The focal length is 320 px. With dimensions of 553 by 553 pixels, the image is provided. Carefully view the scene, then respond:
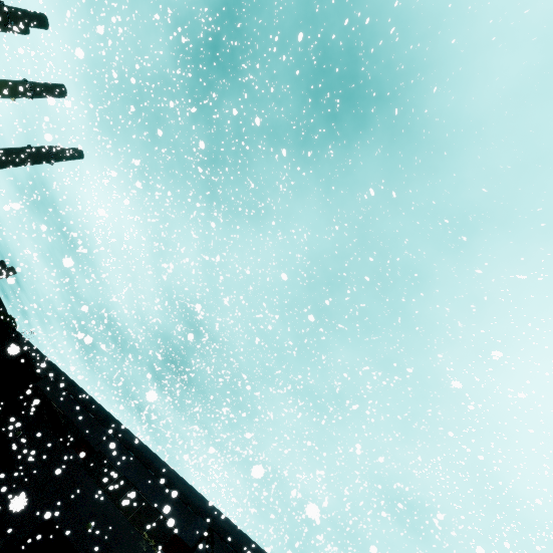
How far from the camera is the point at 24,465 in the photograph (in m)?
22.3

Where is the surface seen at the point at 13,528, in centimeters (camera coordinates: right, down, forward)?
(-1619, 1558, 1868)

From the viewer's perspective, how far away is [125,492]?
20.8 meters

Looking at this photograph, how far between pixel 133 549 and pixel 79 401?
1388cm

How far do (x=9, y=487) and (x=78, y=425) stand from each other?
5.42m

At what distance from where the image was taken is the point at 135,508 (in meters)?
19.9

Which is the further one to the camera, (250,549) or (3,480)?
(3,480)

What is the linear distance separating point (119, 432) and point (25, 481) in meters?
6.28

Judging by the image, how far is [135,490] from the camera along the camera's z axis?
2095cm

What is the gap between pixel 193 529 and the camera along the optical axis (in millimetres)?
18608

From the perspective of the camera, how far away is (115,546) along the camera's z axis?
706 inches

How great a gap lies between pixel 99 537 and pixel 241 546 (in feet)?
28.2

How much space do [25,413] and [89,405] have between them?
5223 millimetres

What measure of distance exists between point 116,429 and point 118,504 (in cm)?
597

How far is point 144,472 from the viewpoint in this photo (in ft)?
72.0

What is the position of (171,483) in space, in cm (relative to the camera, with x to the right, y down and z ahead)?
(-723, 1424, 2108)

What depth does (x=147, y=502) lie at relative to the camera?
2027cm

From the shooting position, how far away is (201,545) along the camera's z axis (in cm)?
1194

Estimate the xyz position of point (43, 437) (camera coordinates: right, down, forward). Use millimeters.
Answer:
(-18373, 12777, 24374)
